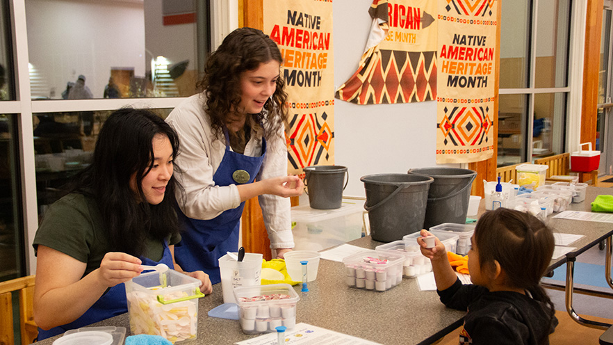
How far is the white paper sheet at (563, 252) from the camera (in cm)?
220.7
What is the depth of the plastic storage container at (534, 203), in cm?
289.3
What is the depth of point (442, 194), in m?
2.516
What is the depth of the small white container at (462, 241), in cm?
226.2
